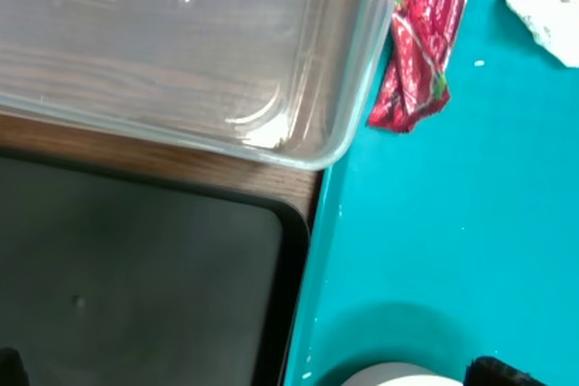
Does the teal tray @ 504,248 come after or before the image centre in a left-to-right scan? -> After.
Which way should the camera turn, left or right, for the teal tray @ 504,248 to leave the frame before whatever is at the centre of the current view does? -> Left.
